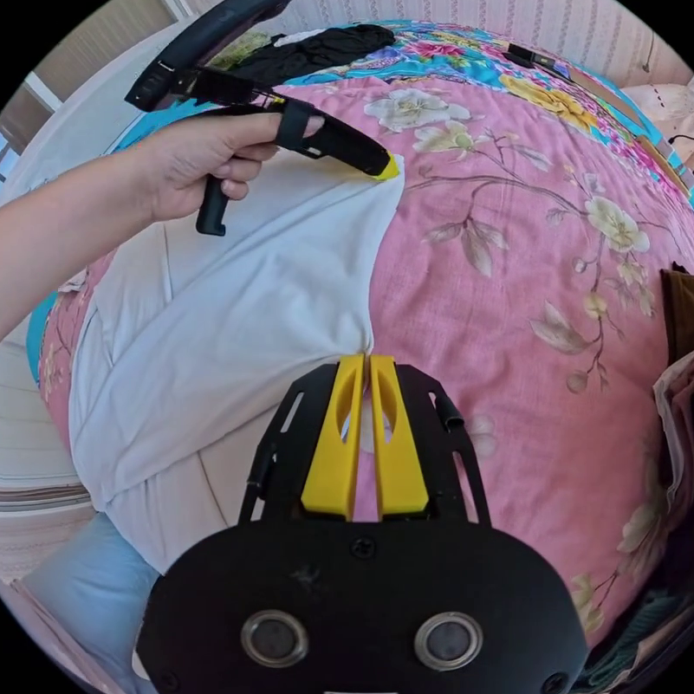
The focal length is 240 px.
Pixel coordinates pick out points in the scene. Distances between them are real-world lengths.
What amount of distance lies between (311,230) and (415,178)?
11.0 centimetres

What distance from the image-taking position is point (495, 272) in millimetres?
160

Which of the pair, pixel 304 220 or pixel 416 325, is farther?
pixel 304 220

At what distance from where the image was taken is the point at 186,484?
17.6 cm

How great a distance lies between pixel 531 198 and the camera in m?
0.159

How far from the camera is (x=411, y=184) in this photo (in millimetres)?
193

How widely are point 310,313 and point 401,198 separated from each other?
132 millimetres

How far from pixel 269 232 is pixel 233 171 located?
0.245 ft

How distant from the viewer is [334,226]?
0.656 ft

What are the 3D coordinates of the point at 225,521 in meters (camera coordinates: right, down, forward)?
(-0.106, 0.145, 0.160)

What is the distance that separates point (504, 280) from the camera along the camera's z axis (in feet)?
0.516

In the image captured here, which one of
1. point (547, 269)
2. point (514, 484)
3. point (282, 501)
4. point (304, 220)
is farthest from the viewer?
point (304, 220)

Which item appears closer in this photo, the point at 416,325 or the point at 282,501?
the point at 282,501

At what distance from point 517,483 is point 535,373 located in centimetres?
7.9

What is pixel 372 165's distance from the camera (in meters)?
0.171

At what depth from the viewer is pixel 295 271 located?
0.200 m

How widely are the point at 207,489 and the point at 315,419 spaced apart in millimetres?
173

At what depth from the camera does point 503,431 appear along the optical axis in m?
0.137

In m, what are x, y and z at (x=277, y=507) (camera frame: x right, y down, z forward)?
(-0.019, 0.043, 0.056)

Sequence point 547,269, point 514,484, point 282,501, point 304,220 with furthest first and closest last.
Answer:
1. point 304,220
2. point 547,269
3. point 514,484
4. point 282,501

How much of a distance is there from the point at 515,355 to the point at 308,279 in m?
0.170

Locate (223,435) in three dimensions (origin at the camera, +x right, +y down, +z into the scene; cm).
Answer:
(-10.3, 7.1, 17.8)

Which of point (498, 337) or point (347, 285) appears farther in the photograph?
point (347, 285)
